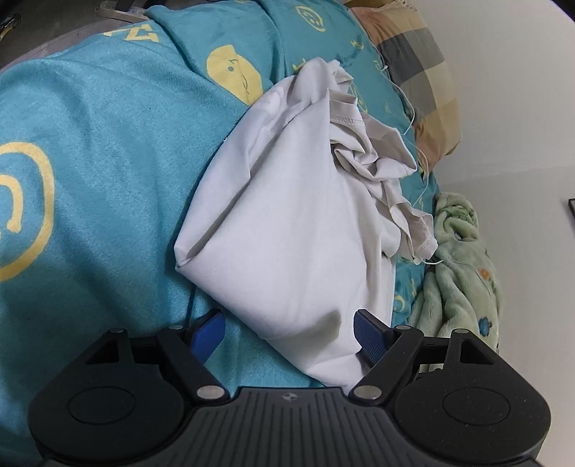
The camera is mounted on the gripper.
Question: Can you tell me which is farther away, the spot at (x=375, y=55) or the spot at (x=244, y=149)?
Answer: spot at (x=375, y=55)

Question: Tell me the distance from the viewpoint to the checked pillow @ (x=421, y=75). In cm, please. Roughly is fine. Number only.
Answer: 77

Question: Which is further into the scene, the spot at (x=169, y=183) or the teal bedsheet @ (x=90, y=151)?
Answer: spot at (x=169, y=183)

Question: Give me the range from the camera to the spot at (x=284, y=101). In cm, please. Roughly is fine. Number only.
Answer: 22

Question: depth of the spot at (x=347, y=451)
In cm, please. Roughly is fine. Number only.
Answer: 4

Question: From where this photo was taken, how far away is the spot at (x=403, y=118)? In cm, please. Roughly is fine. Number only.
Answer: 72

